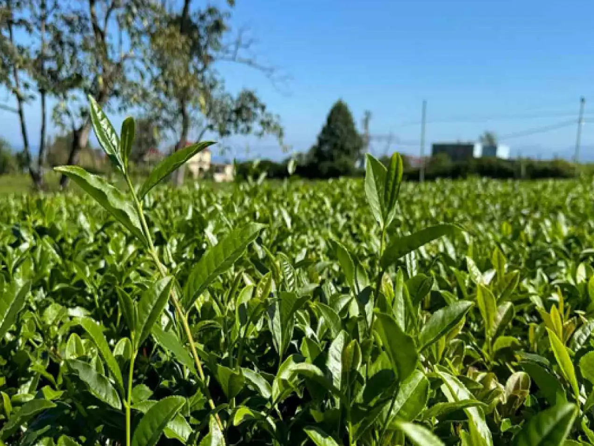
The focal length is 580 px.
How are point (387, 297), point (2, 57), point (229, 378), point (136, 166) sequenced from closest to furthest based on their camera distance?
point (229, 378), point (387, 297), point (2, 57), point (136, 166)

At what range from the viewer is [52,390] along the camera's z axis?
101cm

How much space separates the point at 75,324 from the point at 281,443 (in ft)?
2.20

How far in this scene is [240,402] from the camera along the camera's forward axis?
1.01 meters

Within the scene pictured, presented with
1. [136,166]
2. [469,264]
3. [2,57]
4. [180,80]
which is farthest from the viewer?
[136,166]

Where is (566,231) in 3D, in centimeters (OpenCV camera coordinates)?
(120, 4, 259)

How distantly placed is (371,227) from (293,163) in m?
0.87

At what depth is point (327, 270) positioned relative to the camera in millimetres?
1793

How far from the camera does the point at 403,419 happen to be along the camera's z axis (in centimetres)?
79

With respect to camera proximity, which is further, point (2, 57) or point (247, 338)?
point (2, 57)

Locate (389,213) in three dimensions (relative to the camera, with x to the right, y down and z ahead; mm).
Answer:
(156, -15, 976)

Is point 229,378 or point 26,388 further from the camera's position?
point 26,388

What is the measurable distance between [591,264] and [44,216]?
2.32 meters

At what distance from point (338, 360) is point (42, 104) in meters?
17.6

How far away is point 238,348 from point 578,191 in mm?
5795

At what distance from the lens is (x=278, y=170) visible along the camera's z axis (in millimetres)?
41353

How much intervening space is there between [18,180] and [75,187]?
20033mm

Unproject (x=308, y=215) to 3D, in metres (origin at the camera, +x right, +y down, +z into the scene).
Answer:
(0.06, -0.04, 3.36)

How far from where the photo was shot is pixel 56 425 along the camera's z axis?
0.89 m

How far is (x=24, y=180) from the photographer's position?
30478mm

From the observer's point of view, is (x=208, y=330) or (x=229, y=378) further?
(x=208, y=330)

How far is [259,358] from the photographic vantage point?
120cm

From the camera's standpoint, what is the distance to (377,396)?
0.82 m
